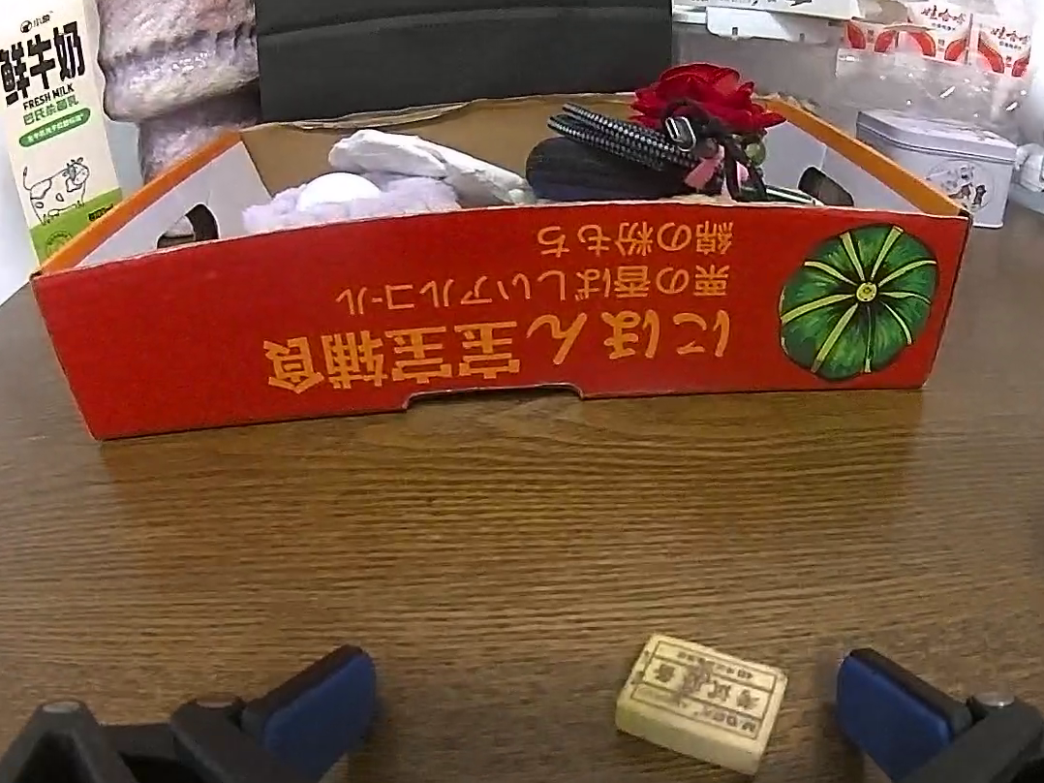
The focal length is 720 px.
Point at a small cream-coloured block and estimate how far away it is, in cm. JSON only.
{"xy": [700, 703], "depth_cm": 14.0}
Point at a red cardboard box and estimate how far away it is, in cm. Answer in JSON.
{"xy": [506, 320], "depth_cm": 22.0}
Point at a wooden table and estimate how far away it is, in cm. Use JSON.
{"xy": [515, 533], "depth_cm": 19.6}
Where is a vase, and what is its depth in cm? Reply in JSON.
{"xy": [170, 40], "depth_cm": 32.0}
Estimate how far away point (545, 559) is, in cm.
18.8
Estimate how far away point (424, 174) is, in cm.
27.6
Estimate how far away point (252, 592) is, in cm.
17.6
